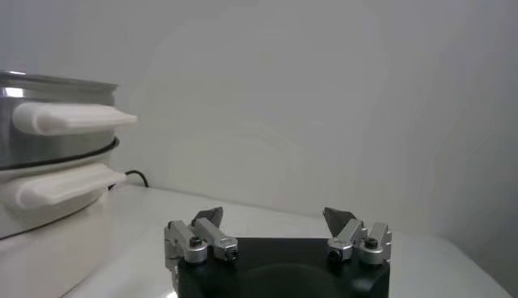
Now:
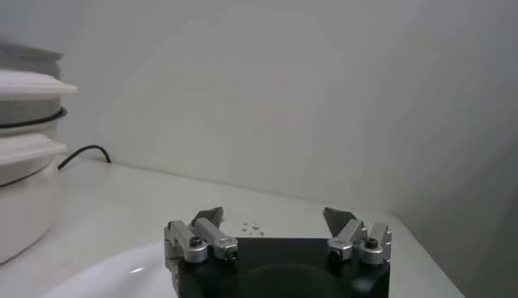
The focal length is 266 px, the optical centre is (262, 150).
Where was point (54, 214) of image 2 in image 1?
[106, 243]
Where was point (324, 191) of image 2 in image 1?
[368, 212]
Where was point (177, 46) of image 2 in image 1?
[214, 71]
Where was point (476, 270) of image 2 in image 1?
out of view
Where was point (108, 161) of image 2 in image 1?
[146, 185]
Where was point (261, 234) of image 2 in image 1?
hidden
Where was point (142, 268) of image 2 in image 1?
out of view
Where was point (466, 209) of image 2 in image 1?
out of view
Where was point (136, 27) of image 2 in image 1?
[175, 55]
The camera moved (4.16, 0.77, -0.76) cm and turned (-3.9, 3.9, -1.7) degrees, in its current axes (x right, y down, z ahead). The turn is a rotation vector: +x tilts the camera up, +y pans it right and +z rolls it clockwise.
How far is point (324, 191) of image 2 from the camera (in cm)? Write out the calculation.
In image 1: (368, 212)
Lens distortion: small
Without the rotation = (368, 212) rotated by (3.9, -3.9, 1.7) degrees = (345, 195)
Parallax in x = 345 - 324 = 21 px
Pixels from centre = 345 - 262 = 83 px
Depth = (focal length * move right - pixels from centre * move ahead) / parallax = (266 * 4.16 - 83 * (-0.76)) / 21 = (1106.56 - (-63.08)) / 21 = 1169.64 / 21 = 55.7 cm
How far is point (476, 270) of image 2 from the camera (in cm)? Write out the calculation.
In image 1: out of view, so can't triangulate
Depth ≈ 57.2 cm
